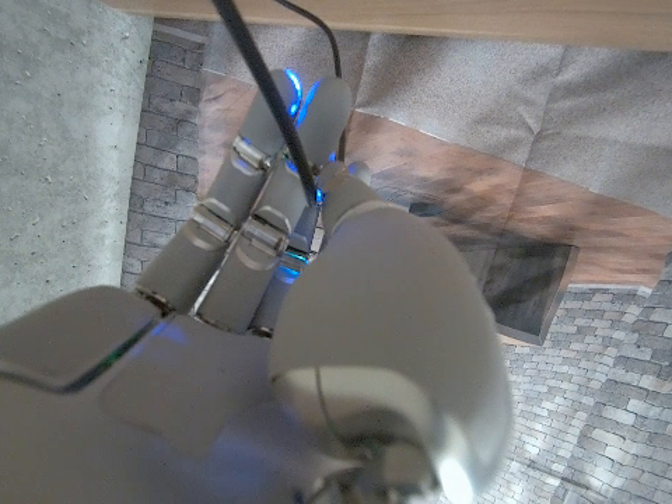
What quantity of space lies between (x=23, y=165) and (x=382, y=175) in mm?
479

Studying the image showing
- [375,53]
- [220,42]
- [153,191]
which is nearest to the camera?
[375,53]

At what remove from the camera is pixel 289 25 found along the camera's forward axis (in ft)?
1.348

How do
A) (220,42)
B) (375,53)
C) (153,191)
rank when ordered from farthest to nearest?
(153,191) → (220,42) → (375,53)

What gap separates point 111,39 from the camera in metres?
0.472

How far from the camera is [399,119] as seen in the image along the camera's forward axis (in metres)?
0.397

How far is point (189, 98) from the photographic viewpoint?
0.450 meters

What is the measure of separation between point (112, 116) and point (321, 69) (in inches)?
14.20

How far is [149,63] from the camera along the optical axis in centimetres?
45.6

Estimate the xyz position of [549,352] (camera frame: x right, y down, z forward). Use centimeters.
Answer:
(27.1, 11.9, 40.7)

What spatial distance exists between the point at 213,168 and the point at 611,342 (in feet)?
1.881

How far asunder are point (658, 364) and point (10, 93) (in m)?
0.847

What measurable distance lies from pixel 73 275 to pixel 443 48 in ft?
2.044

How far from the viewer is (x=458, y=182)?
40.7cm

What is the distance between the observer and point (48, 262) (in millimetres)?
448

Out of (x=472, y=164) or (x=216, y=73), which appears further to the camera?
(x=216, y=73)

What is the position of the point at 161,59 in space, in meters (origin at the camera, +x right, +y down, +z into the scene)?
(-0.258, -0.262, 0.452)

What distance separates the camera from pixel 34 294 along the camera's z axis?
437mm

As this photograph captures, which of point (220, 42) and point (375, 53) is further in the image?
point (220, 42)

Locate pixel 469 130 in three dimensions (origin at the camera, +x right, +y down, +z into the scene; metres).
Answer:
(0.164, -0.137, 0.394)

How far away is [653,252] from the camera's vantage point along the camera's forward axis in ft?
1.215

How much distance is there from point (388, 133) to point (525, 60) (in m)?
0.166
